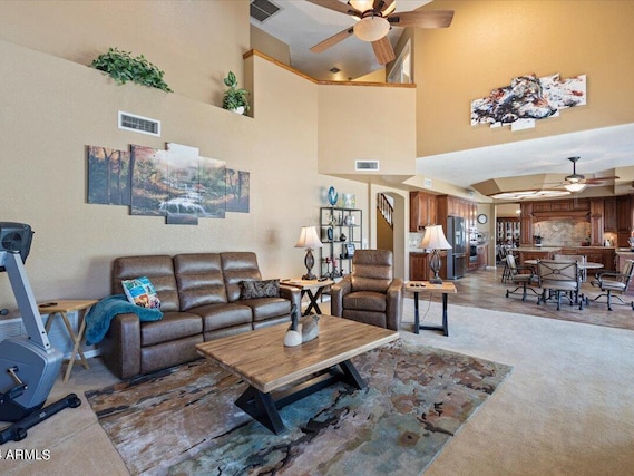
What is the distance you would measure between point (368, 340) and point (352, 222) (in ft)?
13.9

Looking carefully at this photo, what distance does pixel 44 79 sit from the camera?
3.32 meters

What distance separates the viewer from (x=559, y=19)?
470cm

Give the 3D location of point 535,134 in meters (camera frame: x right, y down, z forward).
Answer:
(3.42, -1.62, 5.05)

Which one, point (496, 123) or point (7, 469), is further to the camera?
point (496, 123)

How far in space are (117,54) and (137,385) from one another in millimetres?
3482

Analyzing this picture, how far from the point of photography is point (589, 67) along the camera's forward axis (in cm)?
452

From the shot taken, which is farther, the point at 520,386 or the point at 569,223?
the point at 569,223

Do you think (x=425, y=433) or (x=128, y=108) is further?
(x=128, y=108)

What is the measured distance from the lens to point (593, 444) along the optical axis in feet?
6.47

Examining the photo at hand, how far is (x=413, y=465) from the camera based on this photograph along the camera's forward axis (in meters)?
1.79

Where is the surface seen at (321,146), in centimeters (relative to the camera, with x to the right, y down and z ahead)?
(9, -169, 609)

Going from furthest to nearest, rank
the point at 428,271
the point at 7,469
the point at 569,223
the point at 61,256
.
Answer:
1. the point at 569,223
2. the point at 428,271
3. the point at 61,256
4. the point at 7,469

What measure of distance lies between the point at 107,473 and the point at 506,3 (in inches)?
290

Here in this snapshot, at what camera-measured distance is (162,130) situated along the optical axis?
4.14 metres

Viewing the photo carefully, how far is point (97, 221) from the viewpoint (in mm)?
3640

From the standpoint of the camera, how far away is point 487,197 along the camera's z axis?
451 inches

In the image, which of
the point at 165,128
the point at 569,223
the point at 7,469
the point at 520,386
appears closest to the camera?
the point at 7,469

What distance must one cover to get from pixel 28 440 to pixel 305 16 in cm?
695

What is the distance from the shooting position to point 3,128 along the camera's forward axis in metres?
3.11

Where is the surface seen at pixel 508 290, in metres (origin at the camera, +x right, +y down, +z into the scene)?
(3.98, 1.09, 6.72)

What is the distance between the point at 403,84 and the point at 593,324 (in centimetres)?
496

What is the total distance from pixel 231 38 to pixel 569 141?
18.4ft
